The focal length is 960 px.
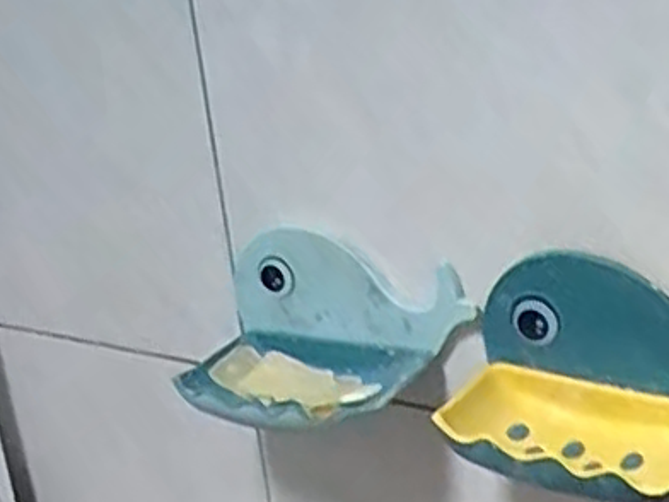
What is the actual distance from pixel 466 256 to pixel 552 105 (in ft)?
0.304

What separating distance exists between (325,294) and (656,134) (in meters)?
0.202

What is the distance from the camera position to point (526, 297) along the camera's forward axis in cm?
45.9

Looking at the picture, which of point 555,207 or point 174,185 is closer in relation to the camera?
point 555,207

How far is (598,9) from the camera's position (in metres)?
0.412

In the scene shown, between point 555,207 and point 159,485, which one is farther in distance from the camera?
point 159,485

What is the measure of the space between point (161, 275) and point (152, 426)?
24.7 centimetres

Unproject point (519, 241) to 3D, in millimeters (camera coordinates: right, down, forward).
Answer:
(91, -5, 470)

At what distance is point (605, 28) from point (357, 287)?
187mm

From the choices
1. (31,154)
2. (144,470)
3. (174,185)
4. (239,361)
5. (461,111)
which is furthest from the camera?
(174,185)

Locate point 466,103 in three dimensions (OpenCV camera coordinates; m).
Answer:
(0.066, -0.074, 0.478)

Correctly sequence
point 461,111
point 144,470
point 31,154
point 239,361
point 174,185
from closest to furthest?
point 461,111 < point 239,361 < point 31,154 < point 144,470 < point 174,185

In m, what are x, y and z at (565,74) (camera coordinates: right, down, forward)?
(0.105, -0.080, 0.434)

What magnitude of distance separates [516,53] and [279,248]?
0.177 meters

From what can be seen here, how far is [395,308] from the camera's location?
1.635 ft

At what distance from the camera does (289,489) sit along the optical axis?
2.019 feet

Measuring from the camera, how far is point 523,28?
0.440 metres

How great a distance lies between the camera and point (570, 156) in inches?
17.53

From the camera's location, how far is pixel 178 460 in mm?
745

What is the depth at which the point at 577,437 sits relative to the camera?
0.448m

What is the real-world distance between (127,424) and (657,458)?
0.436 meters

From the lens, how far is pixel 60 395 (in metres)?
0.740

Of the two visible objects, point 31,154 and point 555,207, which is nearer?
point 555,207
